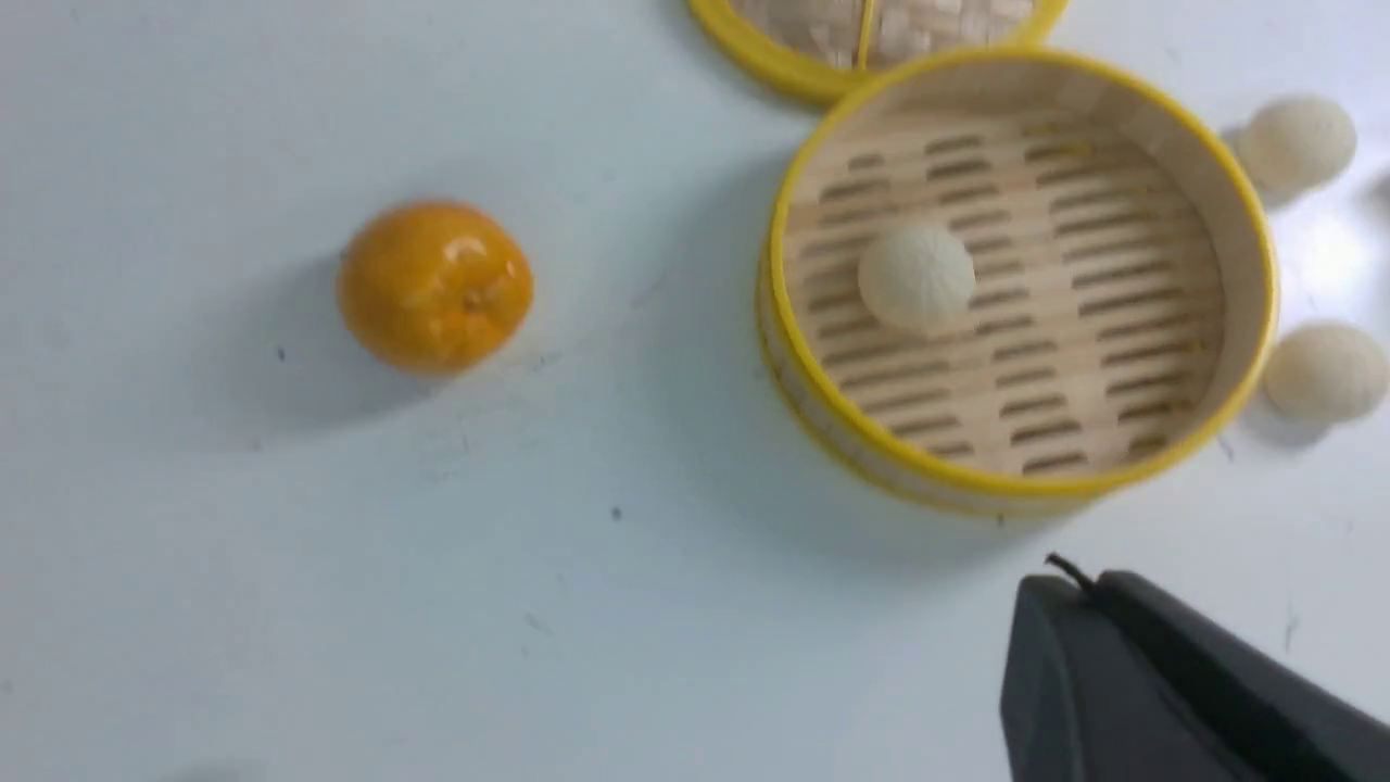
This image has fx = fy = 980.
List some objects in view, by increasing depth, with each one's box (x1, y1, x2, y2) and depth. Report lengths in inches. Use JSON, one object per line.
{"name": "orange fruit", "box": [338, 202, 533, 375], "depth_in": 15.9}
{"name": "white round bun", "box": [858, 225, 976, 333], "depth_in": 16.1}
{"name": "white round bun", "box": [1264, 323, 1390, 426], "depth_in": 17.1}
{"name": "yellow bamboo steamer basket", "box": [757, 49, 1277, 516], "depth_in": 17.2}
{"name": "white round bun", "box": [1236, 96, 1357, 194], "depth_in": 18.6}

